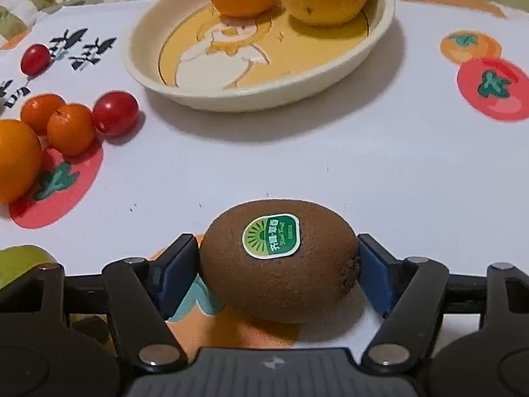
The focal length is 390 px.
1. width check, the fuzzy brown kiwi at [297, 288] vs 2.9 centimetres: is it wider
Yep.
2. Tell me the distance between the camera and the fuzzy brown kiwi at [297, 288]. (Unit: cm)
Approximately 11.5 centimetres.
